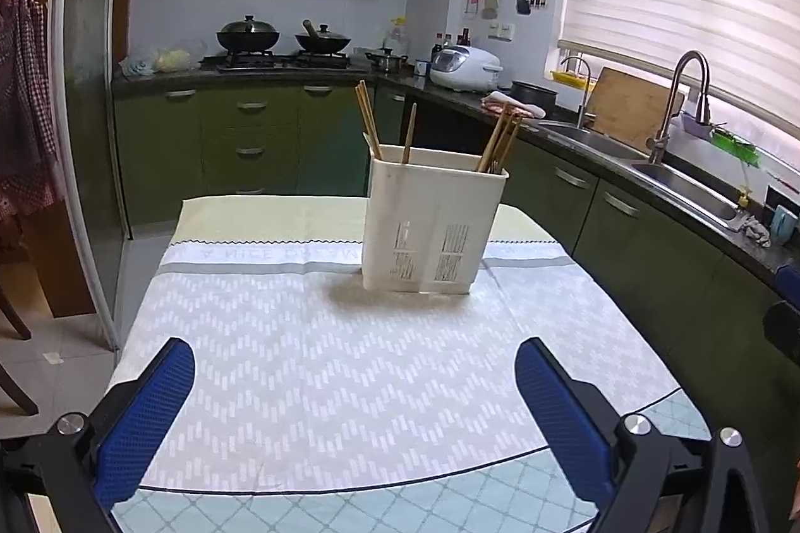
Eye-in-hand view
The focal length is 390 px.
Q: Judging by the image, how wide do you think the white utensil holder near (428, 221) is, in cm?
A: roughly 13.9 cm
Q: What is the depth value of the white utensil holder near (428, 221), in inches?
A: I'd say 15.9 in.
